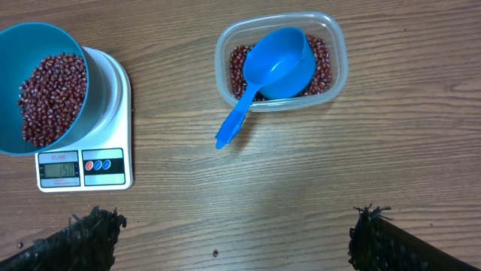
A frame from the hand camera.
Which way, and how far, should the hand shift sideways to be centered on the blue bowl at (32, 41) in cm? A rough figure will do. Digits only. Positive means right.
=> -28
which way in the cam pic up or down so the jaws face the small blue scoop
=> up
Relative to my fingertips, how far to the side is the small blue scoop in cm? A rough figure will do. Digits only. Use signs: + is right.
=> 5
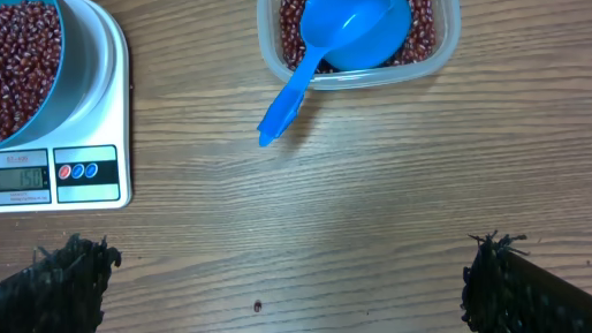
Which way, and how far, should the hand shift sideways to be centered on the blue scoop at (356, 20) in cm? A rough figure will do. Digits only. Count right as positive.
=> 6
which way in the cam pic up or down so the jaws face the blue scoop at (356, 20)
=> up
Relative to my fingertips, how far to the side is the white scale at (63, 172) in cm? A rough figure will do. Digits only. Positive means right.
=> -23
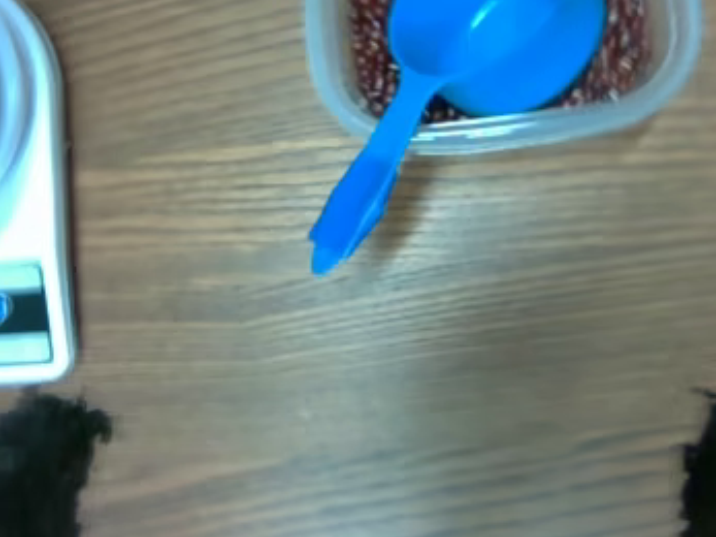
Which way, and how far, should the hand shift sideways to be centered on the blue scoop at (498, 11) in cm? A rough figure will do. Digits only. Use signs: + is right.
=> 5
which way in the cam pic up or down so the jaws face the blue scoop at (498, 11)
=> up
